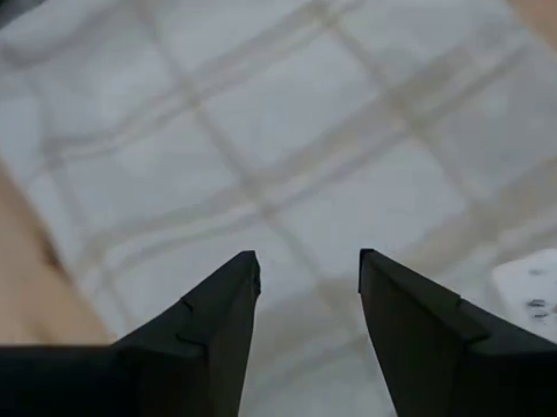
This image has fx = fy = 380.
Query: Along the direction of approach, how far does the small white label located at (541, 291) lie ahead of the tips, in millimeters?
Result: The small white label located at (541, 291) is 51 mm ahead.
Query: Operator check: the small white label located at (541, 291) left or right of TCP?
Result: I'm going with right.
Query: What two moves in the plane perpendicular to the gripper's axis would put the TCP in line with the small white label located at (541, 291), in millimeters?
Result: Aligning the claw with the small white label located at (541, 291) in the gripper's own frame takes 112 mm to the right and 40 mm down.
